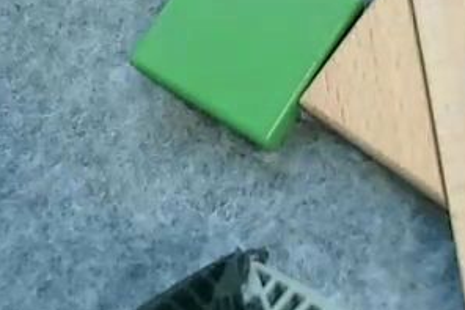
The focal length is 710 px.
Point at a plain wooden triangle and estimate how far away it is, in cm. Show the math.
Position in the image: (368, 92)
Opposite edges: (304, 105), (424, 83)
Size in pixels = sqrt((424 - 304)**2 + (105 - 83)**2) = 122 px
Physical size ~ 2.3 cm
Depth = focal length * physical size / size in pixels = 710 * 2.3 / 122 = 13.4 cm
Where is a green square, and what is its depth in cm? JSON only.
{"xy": [250, 24], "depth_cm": 14.1}
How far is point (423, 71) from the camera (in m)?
0.132
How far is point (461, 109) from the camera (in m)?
0.128
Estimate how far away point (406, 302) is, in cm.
13.4
